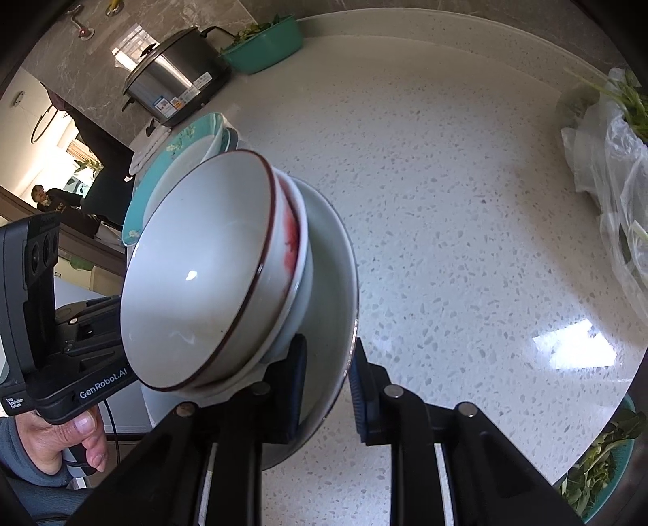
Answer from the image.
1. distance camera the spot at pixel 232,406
67 millimeters
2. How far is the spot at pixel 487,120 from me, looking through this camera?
141 millimeters
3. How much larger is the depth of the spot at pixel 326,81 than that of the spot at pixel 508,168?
119 millimeters
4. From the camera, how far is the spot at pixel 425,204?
143 millimeters
